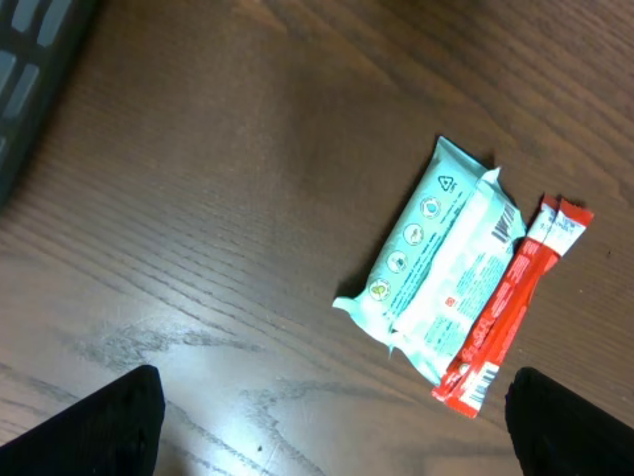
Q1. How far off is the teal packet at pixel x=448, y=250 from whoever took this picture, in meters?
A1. 0.253 m

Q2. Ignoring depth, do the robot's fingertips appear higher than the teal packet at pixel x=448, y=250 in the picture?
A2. no

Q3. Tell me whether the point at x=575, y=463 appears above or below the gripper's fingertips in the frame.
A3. below

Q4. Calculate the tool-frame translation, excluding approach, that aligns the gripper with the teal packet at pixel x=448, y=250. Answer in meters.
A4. right by 0.069 m, down by 0.045 m

